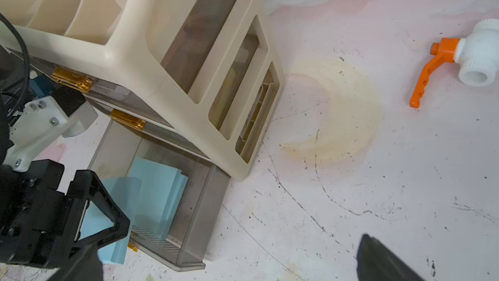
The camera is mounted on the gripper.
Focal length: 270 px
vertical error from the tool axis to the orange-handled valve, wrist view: up 6 mm
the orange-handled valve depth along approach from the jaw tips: 219 mm
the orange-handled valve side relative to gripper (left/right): right
